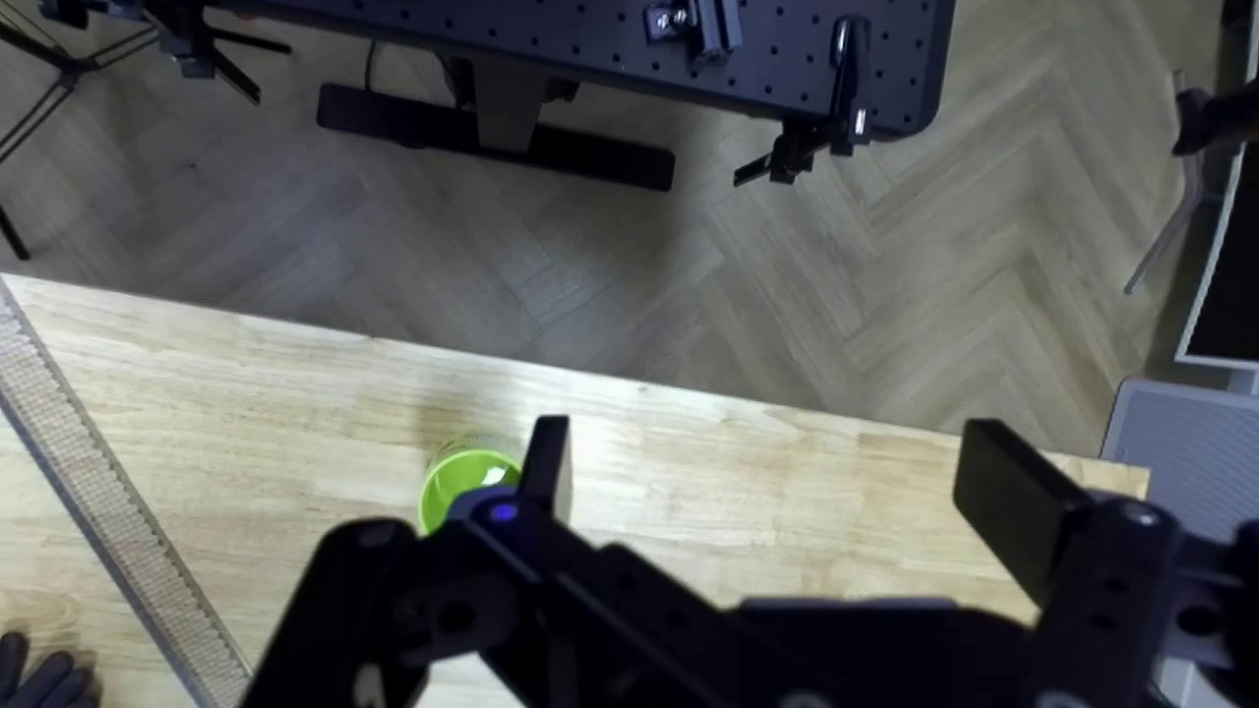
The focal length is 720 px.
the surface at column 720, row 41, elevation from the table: 0.079 m
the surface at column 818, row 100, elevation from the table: 0.058 m
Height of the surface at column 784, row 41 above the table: 0.054 m
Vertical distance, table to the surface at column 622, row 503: 0.000 m
